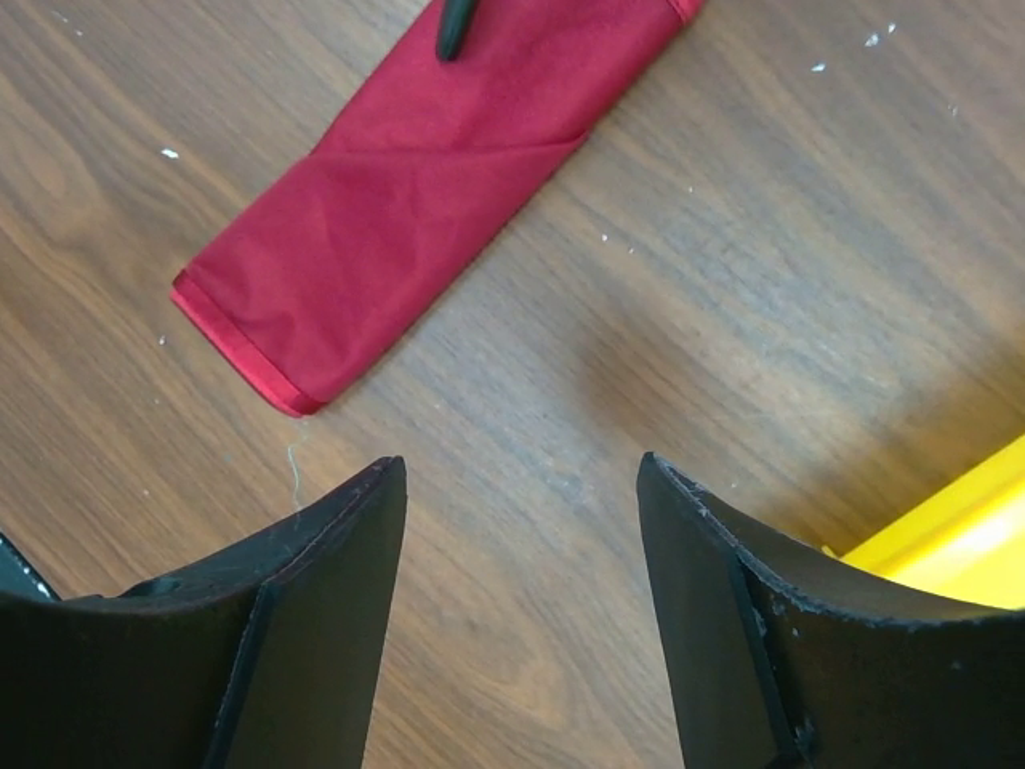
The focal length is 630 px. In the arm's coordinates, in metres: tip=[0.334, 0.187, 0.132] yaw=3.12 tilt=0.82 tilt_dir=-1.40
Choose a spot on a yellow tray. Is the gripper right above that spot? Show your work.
Yellow tray: pixel (958, 545)
Going straight down, the gripper lands at: (580, 415)
Error right in the picture ≈ 0.119 m
Error up in the picture ≈ -0.028 m
Picture right, in the arm's axes = (cos(yaw), sin(yaw)) = (cos(3.12), sin(3.12)) = (-1.000, 0.022)
Picture up, in the arm's axes = (-sin(yaw), cos(yaw)) = (-0.022, -1.000)
Move = error right × picture right + error up × picture up = 0.119 × (-1.000, 0.022) + (-0.028) × (-0.022, -1.000) = (-0.118, 0.031) m
Goal = tip + move = (0.334, 0.187) + (-0.118, 0.031) = (0.216, 0.218) m
Distance to move = √((-0.118)² + 0.031²) = 0.122 m
Lined up (within 0.02 m)? 0.122 ≥ 0.02, so no
